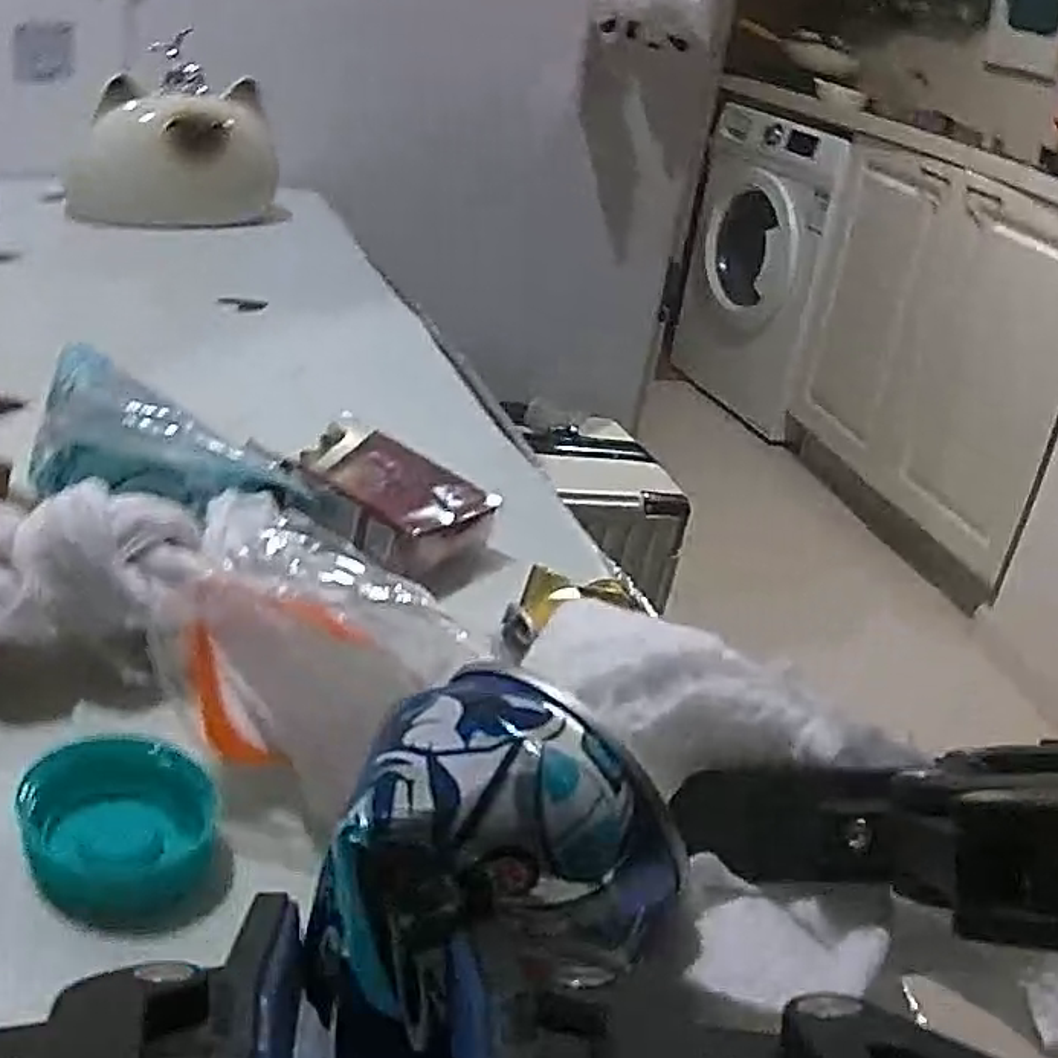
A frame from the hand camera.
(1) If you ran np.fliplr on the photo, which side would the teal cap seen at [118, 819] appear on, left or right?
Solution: right
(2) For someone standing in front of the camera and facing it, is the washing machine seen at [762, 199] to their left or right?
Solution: left
